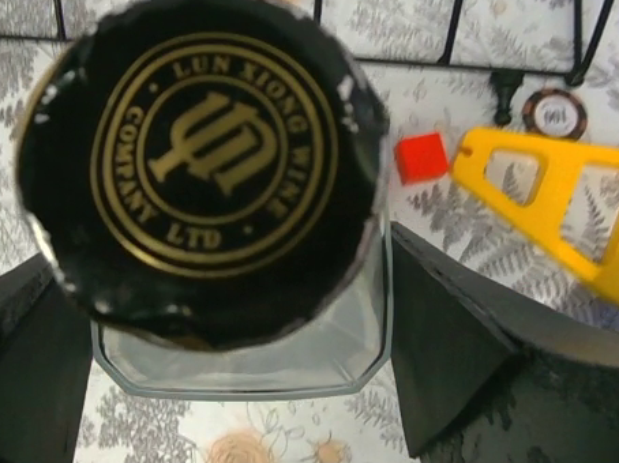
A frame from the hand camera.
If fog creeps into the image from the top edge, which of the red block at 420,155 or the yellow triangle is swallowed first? The red block
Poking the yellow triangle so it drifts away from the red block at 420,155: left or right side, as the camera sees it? Left
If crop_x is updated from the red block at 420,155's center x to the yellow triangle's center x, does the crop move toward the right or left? Right
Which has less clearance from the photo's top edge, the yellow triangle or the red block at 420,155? The red block
